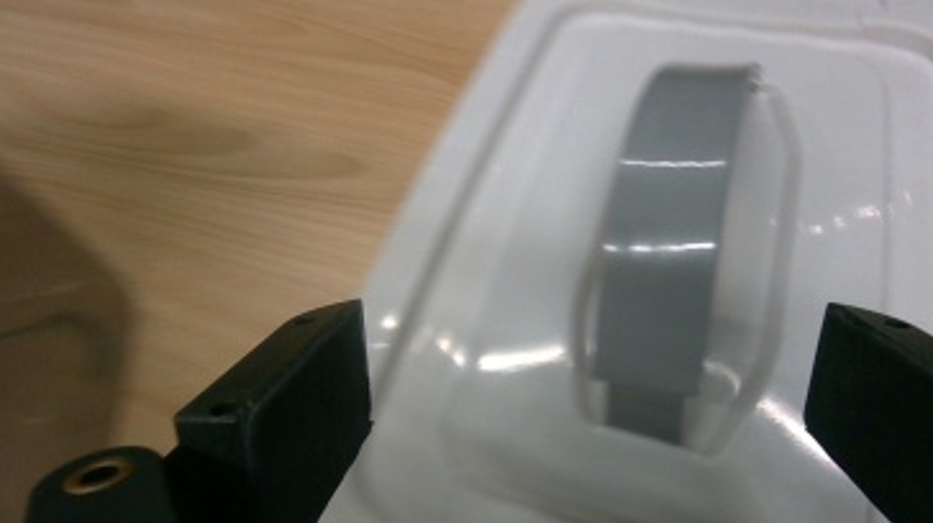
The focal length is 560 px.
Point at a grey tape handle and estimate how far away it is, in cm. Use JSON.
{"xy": [667, 201], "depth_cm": 12.1}
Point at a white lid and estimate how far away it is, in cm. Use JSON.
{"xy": [511, 508], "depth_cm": 13.4}
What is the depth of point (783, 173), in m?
0.175
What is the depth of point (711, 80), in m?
0.134
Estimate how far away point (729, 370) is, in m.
0.146
